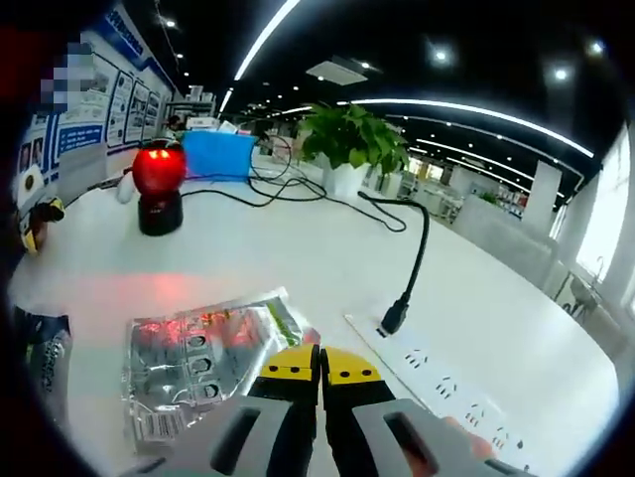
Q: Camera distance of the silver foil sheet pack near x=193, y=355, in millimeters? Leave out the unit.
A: 113
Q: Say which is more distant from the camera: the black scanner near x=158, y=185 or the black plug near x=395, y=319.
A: black scanner
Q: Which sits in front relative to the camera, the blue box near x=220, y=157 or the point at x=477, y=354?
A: point at x=477, y=354
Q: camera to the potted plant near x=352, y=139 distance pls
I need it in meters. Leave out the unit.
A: 0.536
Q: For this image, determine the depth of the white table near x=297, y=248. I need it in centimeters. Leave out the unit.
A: 29.8
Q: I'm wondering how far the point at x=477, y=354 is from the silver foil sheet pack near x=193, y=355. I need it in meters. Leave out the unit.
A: 0.271
